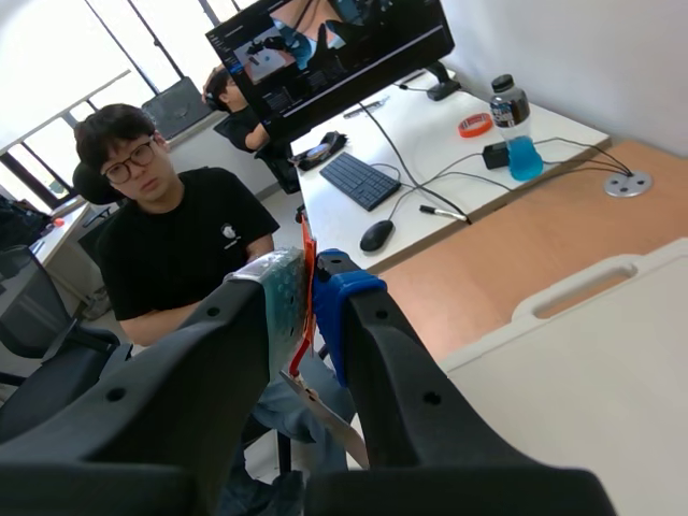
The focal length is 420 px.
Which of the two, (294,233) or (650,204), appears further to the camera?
(294,233)

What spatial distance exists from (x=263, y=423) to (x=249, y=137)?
1668 millimetres

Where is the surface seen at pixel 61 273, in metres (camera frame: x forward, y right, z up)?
(3.140, -2.179, -0.136)

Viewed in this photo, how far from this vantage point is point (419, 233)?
93.8 cm

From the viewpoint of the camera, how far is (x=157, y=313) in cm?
118.1

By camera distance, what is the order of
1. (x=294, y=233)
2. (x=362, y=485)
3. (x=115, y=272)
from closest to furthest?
1. (x=362, y=485)
2. (x=115, y=272)
3. (x=294, y=233)

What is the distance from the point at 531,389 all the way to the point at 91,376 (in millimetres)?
1898

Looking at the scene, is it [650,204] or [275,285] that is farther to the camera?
[650,204]

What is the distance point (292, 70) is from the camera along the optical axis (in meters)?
1.183

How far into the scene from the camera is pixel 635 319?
356 mm

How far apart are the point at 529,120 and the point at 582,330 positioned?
0.593 metres

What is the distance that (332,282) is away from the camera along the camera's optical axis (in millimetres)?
106

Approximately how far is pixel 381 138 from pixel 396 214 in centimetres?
46.9

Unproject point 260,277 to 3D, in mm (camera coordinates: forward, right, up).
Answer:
(103, -22, -5)

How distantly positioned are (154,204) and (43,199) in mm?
2795

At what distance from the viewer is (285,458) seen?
59.17 inches

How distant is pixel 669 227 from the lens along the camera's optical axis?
661mm

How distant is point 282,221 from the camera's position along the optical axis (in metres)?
2.929

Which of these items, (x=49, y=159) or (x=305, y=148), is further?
(x=49, y=159)

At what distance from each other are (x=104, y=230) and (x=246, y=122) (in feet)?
4.831

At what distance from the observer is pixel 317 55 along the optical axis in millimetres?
1170

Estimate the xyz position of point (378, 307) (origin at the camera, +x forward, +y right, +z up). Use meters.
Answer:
(0.093, 0.006, -0.012)

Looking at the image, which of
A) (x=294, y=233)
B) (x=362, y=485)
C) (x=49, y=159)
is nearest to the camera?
(x=362, y=485)
